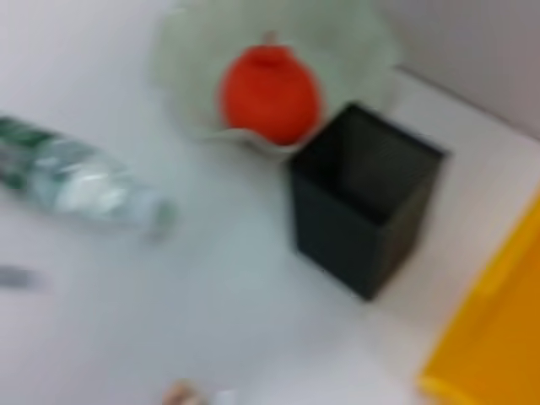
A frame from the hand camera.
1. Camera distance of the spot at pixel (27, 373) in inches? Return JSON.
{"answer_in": 13.9}
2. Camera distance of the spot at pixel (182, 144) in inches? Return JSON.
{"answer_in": 18.3}
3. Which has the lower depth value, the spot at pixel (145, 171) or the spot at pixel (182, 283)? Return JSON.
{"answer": "spot at pixel (182, 283)"}
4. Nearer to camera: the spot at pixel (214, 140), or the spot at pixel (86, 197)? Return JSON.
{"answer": "spot at pixel (86, 197)"}
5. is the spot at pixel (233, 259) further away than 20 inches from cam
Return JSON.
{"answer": false}
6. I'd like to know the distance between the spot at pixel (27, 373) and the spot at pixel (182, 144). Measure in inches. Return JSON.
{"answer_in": 8.7}
